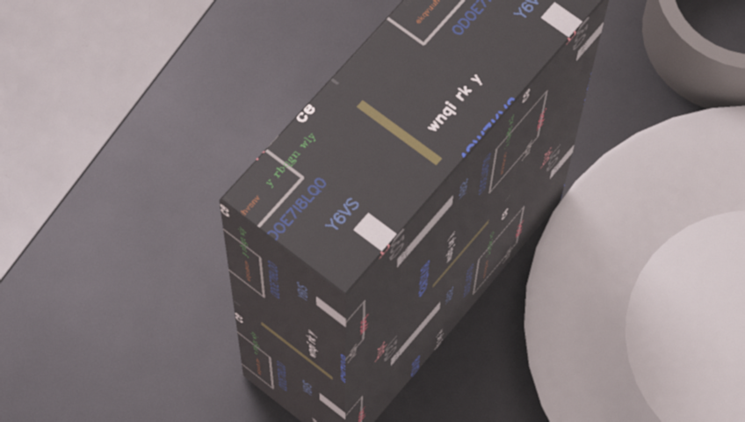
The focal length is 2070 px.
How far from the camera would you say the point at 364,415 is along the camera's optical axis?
3.016 feet

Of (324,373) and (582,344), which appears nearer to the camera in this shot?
(324,373)

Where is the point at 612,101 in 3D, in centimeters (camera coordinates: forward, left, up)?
(101.5, -11.8, 5.4)

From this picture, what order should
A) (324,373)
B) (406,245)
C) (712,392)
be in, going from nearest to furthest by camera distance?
1. (406,245)
2. (324,373)
3. (712,392)

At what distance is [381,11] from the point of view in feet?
3.389

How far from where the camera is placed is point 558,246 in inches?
38.00

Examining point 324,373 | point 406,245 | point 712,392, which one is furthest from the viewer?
point 712,392

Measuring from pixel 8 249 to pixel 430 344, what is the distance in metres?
0.862

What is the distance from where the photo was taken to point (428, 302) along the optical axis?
2.899 ft

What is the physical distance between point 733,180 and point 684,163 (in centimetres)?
2.5

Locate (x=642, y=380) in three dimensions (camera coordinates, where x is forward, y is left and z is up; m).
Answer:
(0.954, -0.124, -0.078)

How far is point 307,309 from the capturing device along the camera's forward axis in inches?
31.56

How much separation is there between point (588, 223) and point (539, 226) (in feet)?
0.087

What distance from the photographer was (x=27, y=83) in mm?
1802

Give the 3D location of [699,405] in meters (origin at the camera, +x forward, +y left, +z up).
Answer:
(0.949, -0.150, -0.089)

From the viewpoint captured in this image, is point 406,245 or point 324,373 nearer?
point 406,245

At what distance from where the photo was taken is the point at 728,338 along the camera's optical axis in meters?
0.962

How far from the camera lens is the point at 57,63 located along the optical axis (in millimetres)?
1810

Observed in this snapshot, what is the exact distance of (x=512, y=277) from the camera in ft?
3.206

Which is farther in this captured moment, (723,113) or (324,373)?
(723,113)

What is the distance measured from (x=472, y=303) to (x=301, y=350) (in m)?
0.138

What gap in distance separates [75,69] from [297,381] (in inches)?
37.81

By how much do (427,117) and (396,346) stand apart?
13.9 centimetres
